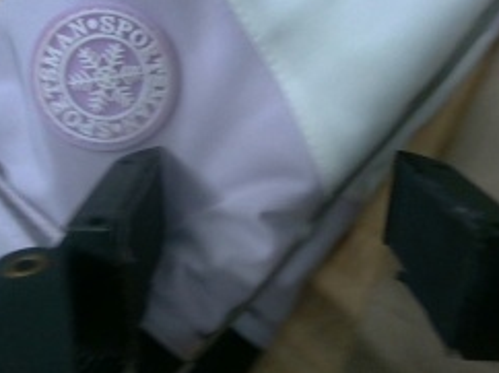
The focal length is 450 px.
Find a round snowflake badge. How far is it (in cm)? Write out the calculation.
Pixel: (104, 75)
Opposite edges: (34, 76), (174, 76)
Size in the image = 174 - 34 = 140 px
Real size ~ 3.1 cm
Distance = focal length * real size / size in the image = 450 * 3.1 / 140 = 10.0 cm
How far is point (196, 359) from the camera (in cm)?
9.4
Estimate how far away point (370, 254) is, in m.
0.122
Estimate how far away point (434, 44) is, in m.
0.109
